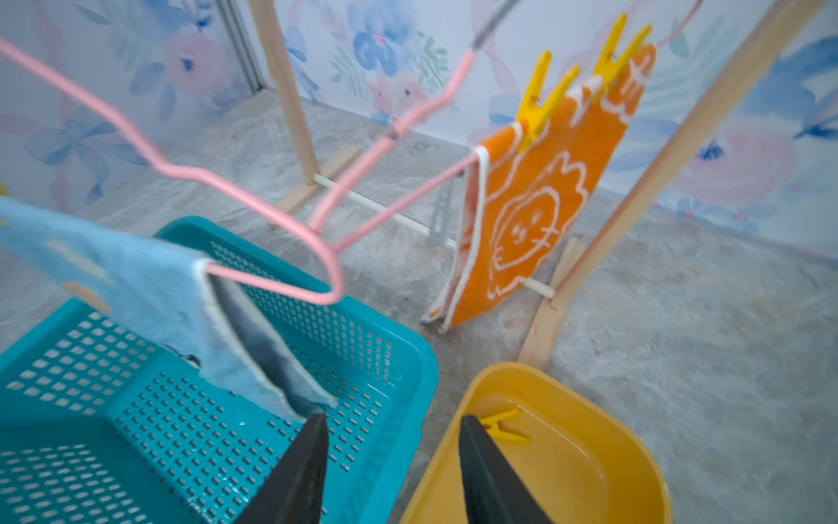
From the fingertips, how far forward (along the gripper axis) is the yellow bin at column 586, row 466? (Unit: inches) 4.5 in
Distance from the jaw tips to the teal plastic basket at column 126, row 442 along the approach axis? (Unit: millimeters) 137 mm
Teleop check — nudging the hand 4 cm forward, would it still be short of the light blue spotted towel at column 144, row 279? yes
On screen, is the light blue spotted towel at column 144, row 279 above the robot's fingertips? yes
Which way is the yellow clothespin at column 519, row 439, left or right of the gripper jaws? right
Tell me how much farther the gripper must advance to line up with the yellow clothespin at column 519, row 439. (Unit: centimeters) 12.8 cm
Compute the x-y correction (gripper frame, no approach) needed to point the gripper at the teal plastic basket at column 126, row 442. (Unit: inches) left: 11.8 in, down: 8.6 in
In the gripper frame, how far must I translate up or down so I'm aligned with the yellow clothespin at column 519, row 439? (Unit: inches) down: 7.6 in
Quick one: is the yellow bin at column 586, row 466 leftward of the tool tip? no
